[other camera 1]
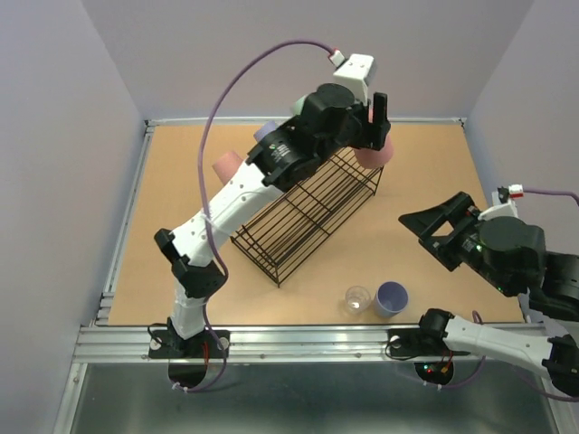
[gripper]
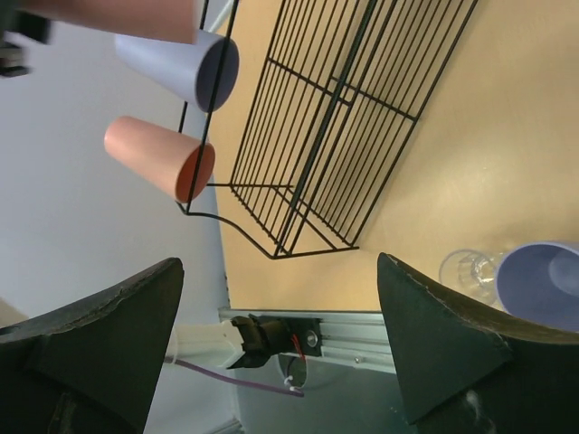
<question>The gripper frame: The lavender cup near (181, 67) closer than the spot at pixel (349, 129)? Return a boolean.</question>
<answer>true</answer>
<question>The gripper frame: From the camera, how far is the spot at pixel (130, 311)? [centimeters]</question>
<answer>10.2</answer>
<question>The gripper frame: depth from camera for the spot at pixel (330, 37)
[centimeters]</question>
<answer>58.5</answer>
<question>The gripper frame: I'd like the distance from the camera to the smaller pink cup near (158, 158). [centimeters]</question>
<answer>43.1</answer>
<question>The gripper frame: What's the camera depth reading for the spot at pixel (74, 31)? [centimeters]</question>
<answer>83.3</answer>
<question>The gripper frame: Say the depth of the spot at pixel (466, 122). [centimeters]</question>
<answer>42.6</answer>
